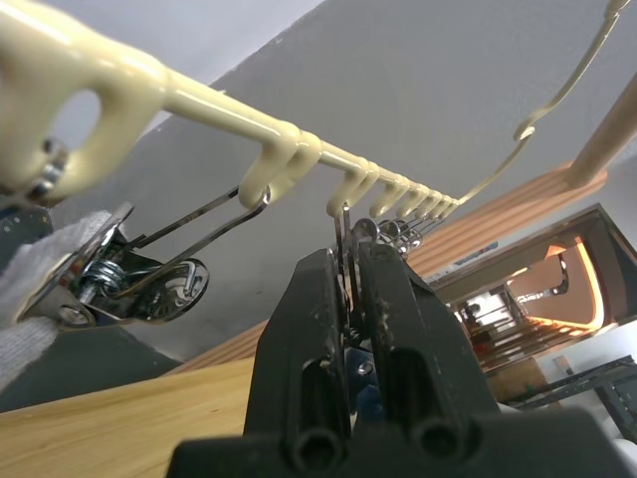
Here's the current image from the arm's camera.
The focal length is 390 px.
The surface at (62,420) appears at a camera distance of 25.3 centimetres.
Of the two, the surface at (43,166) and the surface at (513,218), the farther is the surface at (513,218).
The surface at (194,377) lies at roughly 38.1 centimetres from the camera.
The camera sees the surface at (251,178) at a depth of 9.4 centimetres.
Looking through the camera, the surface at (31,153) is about 6.5 centimetres away.
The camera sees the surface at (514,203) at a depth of 44.2 centimetres.
